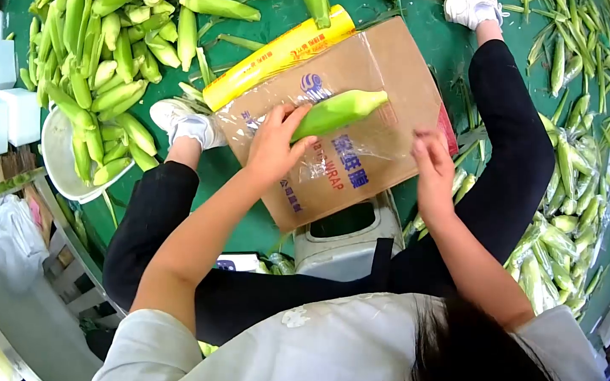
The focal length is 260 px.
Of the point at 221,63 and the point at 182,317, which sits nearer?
the point at 182,317

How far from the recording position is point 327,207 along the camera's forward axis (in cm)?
55.0

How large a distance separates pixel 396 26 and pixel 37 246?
5.333 feet

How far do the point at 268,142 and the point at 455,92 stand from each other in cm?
56.9

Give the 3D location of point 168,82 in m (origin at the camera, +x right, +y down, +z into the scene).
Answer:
(-0.415, -0.331, 0.669)

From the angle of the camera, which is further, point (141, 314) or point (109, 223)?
point (109, 223)

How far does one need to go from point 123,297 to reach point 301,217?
393 mm

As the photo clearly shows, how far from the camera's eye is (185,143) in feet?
1.920

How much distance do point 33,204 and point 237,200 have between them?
1111mm

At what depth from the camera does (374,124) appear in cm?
47.6

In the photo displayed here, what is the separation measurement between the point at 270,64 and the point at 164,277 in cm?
50.3

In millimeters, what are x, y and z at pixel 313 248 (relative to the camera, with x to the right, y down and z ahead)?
(19, 122, 536)

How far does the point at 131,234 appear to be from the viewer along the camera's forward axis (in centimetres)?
40.8

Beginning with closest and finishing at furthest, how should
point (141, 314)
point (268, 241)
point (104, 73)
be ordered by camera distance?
point (141, 314) → point (104, 73) → point (268, 241)

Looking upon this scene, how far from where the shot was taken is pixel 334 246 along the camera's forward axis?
51.5cm

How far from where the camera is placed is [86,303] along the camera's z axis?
970 millimetres

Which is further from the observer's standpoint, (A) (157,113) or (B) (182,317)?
(A) (157,113)

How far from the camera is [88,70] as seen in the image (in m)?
0.466

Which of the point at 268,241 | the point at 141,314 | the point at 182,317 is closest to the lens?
the point at 141,314

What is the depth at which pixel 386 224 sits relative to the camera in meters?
0.541

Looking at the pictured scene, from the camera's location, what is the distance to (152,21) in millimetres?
520

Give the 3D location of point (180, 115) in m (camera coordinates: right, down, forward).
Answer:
(-0.321, -0.195, 0.603)

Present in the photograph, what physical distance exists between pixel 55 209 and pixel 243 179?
1011mm
